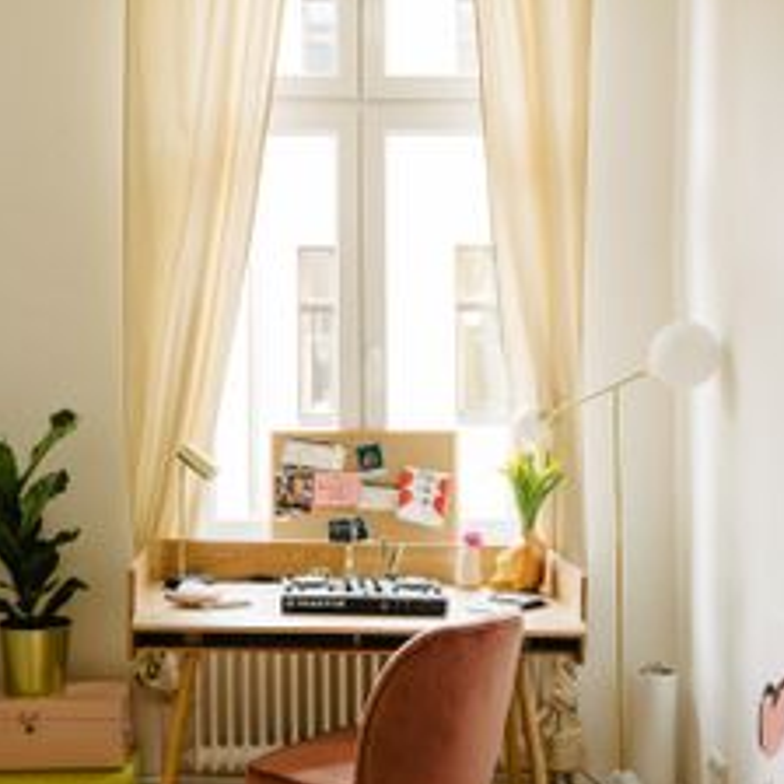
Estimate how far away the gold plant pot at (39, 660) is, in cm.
345.5
